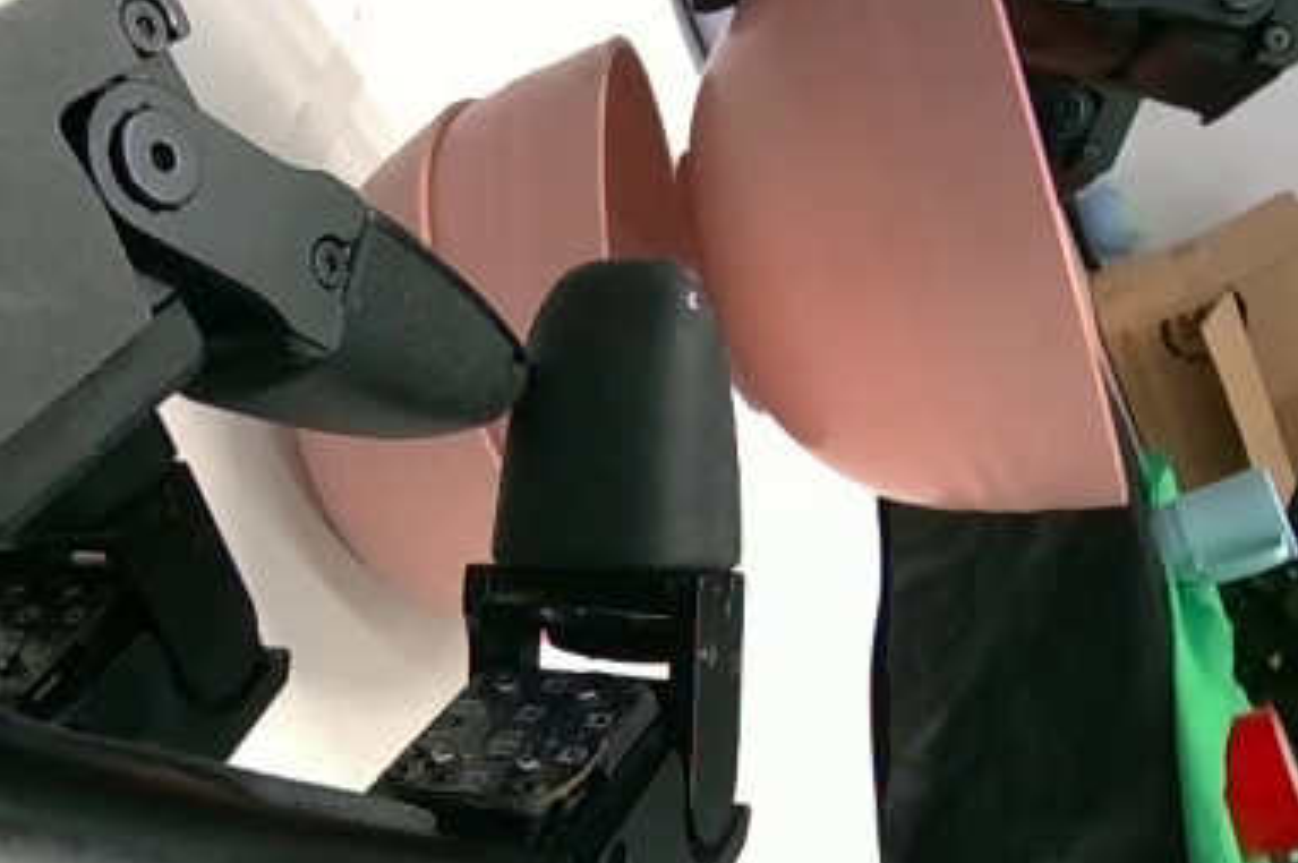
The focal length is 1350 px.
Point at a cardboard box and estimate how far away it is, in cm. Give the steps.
Pixel: (1214, 324)
Edge pixels: (1192, 238), (1293, 491)
Span in pixels = sqrt((1293 - 1192)**2 + (491 - 238)**2) = 272 px
Real span ~ 39.4 cm
Distance from the camera = focal length * real span / span in pixels = 1350 * 39.4 / 272 = 195.6 cm
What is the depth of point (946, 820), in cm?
91.1
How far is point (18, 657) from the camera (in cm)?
10.6
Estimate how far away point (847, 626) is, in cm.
63.2
